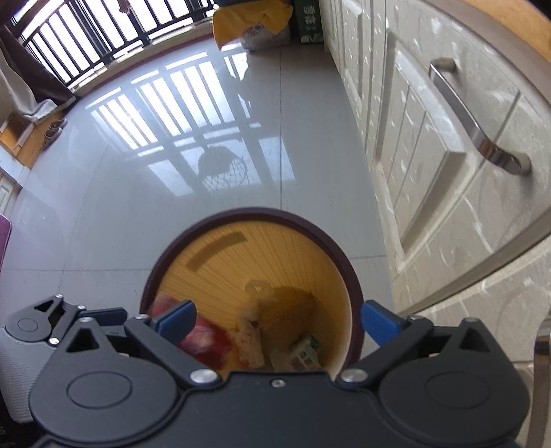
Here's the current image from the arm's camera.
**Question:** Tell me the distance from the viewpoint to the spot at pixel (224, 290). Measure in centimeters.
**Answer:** 41.5 cm

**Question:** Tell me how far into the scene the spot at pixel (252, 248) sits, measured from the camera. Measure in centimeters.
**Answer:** 35.7 cm

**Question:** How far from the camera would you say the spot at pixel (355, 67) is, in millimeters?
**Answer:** 440 mm

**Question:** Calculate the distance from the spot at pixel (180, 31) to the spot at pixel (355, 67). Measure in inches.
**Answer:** 61.3 in

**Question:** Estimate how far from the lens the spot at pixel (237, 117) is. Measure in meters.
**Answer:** 0.775 m

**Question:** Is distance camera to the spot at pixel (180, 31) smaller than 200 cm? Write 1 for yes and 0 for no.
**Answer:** 1

